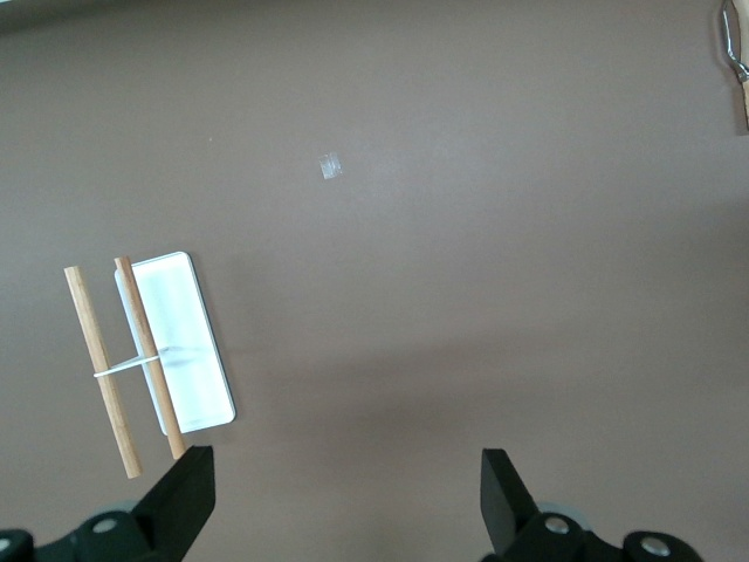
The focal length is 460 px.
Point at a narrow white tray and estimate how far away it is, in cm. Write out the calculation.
Pixel: (167, 281)
Edges: (159, 256), (210, 427)
Apparent span = √((210 − 159)² + (427 − 256)²) = 178 px
Physical span ≈ 24.2 cm
Distance from the camera = focal length × physical span / apparent span = 460 × 24.2 / 178 = 62.5 cm
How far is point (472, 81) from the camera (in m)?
0.56
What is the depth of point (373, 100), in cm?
57.2
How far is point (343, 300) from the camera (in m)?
0.60
